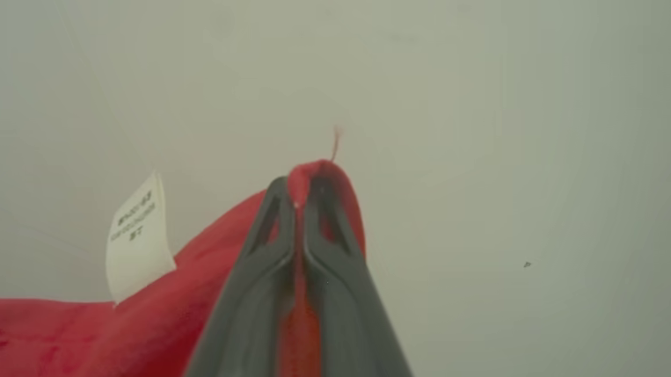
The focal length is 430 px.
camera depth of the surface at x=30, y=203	39.0 cm
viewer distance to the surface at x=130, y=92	37.3 cm
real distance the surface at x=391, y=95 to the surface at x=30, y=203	34.9 cm
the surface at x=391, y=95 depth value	36.9 cm
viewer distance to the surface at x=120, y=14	36.5 cm
